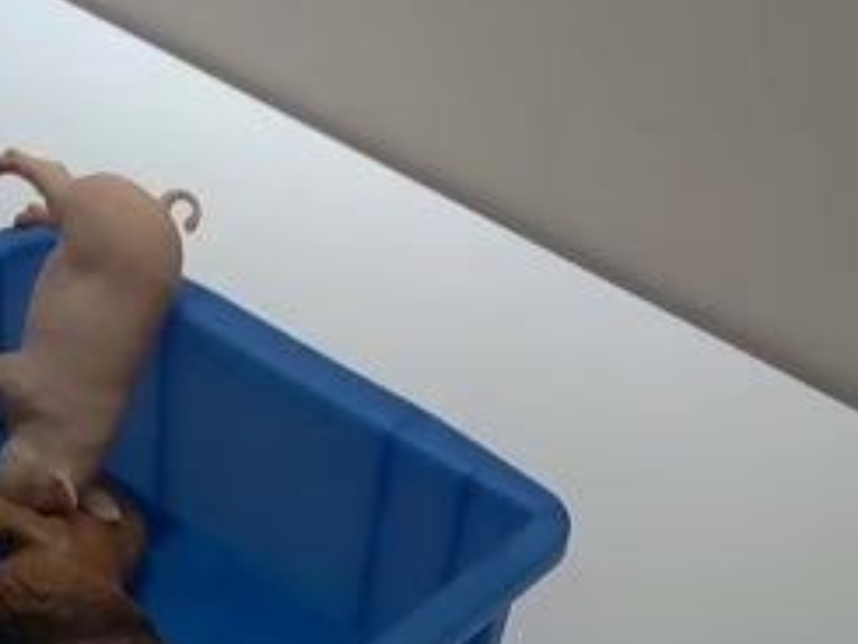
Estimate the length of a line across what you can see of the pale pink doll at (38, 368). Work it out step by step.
Real size ≈ 8.1 cm
Opposite edges: (2, 487), (99, 173)
Size in pixels = √((99 - 2)² + (487 - 173)²) = 329 px
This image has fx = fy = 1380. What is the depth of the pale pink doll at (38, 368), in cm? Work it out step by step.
Depth = focal length · real size / size in pixels = 1380 · 8.1 / 329 = 34.0 cm
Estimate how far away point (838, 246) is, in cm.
52.3
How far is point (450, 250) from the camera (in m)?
0.566
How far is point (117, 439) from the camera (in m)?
0.355
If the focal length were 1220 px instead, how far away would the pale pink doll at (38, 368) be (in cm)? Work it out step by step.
Depth = focal length · real size / size in pixels = 1220 · 8.1 / 329 = 30.0 cm
